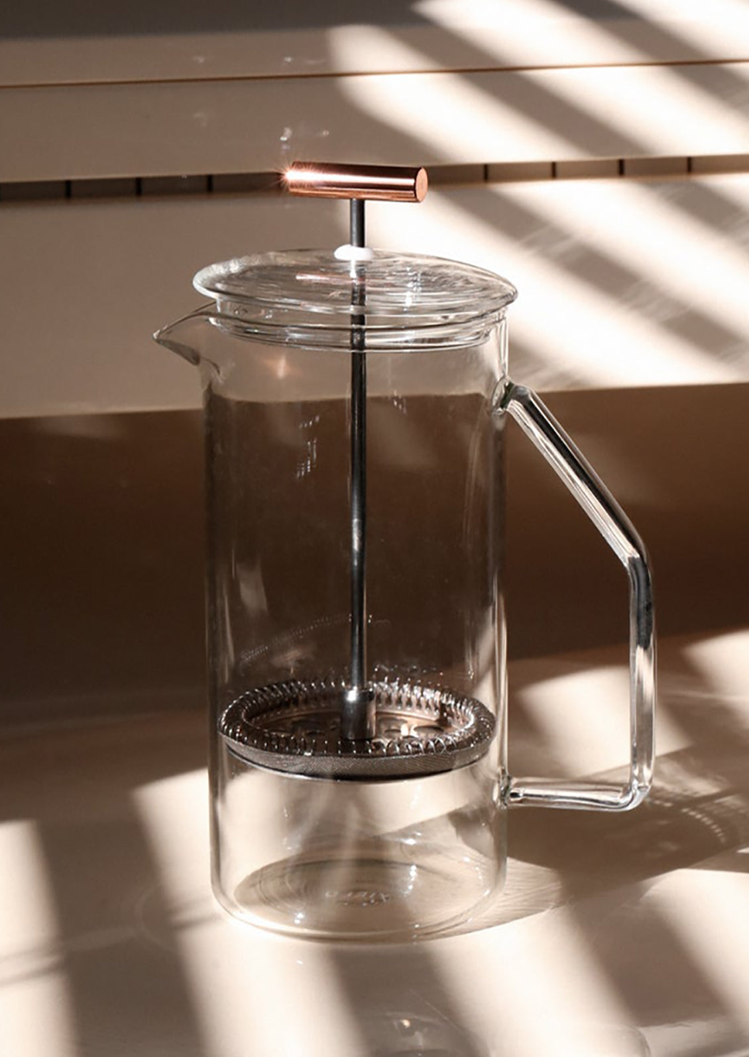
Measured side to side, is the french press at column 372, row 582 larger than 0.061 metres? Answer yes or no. yes
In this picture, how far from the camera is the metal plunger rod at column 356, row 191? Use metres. about 0.728 metres
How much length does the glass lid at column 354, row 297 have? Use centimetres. about 9.2 centimetres
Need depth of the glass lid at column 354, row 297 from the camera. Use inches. about 28.9 inches
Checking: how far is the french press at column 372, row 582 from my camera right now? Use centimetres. about 79.7 centimetres
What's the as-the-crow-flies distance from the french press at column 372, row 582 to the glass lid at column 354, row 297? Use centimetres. about 10.6 centimetres
